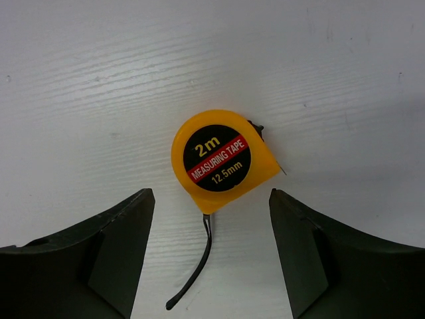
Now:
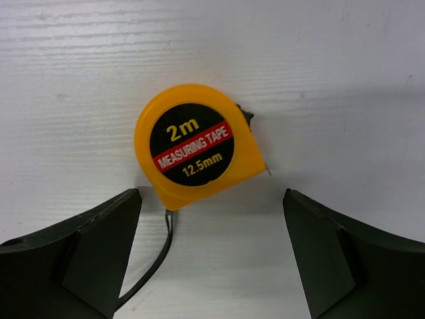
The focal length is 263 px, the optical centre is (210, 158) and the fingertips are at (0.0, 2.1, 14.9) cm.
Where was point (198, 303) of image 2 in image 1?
[242, 300]
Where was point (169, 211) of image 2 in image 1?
[205, 215]
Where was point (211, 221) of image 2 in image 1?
[243, 223]
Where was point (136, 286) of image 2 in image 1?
[186, 286]
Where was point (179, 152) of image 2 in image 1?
[207, 164]
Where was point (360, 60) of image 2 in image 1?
[351, 67]
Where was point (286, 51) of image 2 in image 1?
[284, 71]
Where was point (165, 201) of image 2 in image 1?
[201, 206]
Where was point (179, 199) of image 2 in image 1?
[212, 204]
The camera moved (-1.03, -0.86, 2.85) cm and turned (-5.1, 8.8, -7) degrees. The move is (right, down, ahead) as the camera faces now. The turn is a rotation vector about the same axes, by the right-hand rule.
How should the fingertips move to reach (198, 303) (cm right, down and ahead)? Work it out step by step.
Same point in image 1: (242, 300)
Lens distortion: small
Corrected for the turn = (242, 300) rotated by (5.1, -8.8, 7) degrees = (186, 271)
Disparity in y = 271 − 303 = -32 px
Pixels from centre = 271 − 158 = 113 px
Depth = (focal length × move down − pixels from centre × move ahead) / disparity = (263 × (-0.86) − 113 × 2.85) / (-32) = (-226.18 − 322.05) / (-32) = -548.23 / (-32) = 17.1 cm
Right of the camera = (x − centre x) × depth / focal length = (198 − 210) × 17.1 / 263 = -0.8 cm
Down from the camera = (y − centre y) × depth / focal length = (303 − 158) × 17.1 / 263 = 9.4 cm
Offset = (right, down, depth) − fingertips = (-0.8, 9.4, 17.1) − (0.0, 2.1, 14.9) = (-0.8, 7.3, 2.2) cm
Between the fingers? no
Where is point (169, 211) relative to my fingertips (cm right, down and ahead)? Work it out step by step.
Same point in image 1: (205, 215)
Lens distortion: small
Corrected for the turn = (205, 215) rotated by (5.1, -8.8, 7) degrees = (159, 188)
Disparity in y = 188 − 211 = -23 px
Pixels from centre = 188 − 158 = 30 px
Depth = (focal length × move down − pixels from centre × move ahead) / disparity = (263 × (-0.86) − 30 × 2.85) / (-23) = (-226.18 − 85.5) / (-23) = -311.68 / (-23) = 13.6 cm
Right of the camera = (x − centre x) × depth / focal length = (169 − 210) × 13.6 / 263 = -2.1 cm
Down from the camera = (y − centre y) × depth / focal length = (211 − 158) × 13.6 / 263 = 2.7 cm
Offset = (right, down, depth) − fingertips = (-2.1, 2.7, 13.6) − (0.0, 2.1, 14.9) = (-2.1, 0.6, -1.3) cm
Between the fingers? maybe
